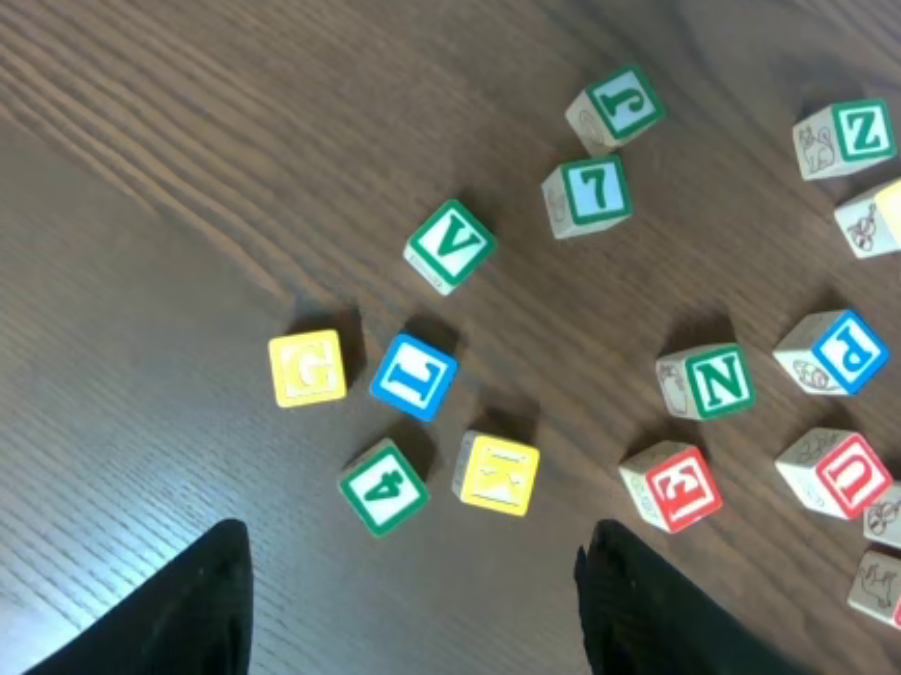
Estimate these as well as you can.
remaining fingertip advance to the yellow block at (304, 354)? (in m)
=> 0.186 m
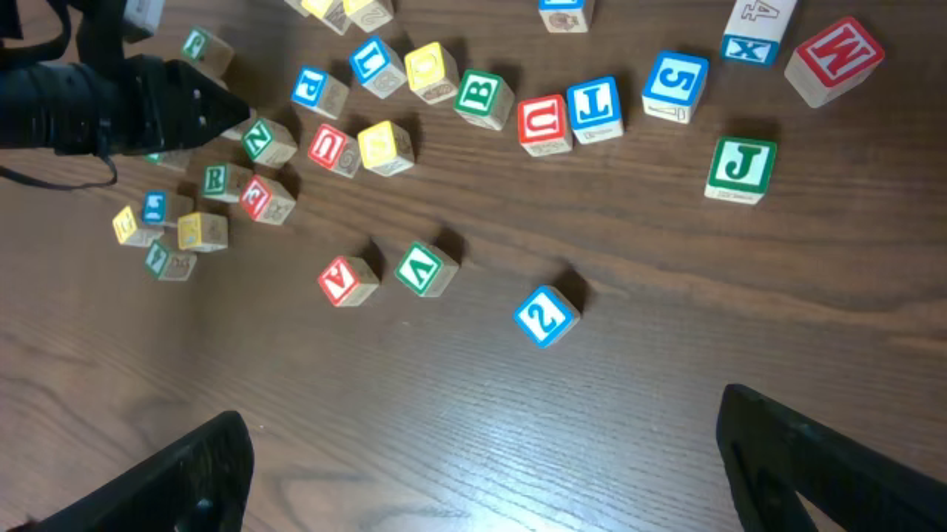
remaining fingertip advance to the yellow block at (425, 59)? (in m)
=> 0.313 m
